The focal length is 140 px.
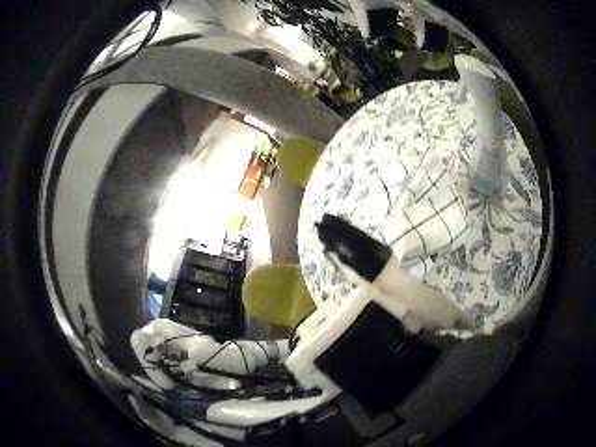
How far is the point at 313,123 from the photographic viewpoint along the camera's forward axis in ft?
4.794

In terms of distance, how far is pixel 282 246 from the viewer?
245.8 centimetres

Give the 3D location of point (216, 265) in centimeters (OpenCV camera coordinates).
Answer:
(-216.6, 121.2, 342.5)

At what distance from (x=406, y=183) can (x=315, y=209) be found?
1.431 feet

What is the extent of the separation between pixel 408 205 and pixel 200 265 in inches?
163.86

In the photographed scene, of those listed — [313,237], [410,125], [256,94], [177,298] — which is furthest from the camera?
[177,298]

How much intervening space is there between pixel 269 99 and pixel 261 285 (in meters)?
1.777

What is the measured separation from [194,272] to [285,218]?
2736mm

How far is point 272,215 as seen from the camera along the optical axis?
3.338 metres

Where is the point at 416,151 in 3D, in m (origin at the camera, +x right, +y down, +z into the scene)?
(0.251, -0.146, 0.223)

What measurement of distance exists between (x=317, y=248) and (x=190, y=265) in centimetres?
385.0

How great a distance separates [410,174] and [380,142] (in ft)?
0.950

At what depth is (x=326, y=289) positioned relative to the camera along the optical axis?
432 mm

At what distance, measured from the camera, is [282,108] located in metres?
1.301

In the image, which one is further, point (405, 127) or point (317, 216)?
point (317, 216)

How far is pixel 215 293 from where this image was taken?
2.992 m

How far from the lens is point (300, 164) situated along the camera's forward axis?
1401 mm

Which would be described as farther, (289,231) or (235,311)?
(235,311)

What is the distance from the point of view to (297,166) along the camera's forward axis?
1.402 m

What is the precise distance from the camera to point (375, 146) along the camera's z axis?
43.8cm

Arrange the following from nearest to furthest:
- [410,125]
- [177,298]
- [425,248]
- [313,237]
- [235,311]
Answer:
[425,248]
[410,125]
[313,237]
[177,298]
[235,311]

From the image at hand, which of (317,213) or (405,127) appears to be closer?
(405,127)

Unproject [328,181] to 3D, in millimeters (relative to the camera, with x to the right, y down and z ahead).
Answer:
(142, -176, 619)
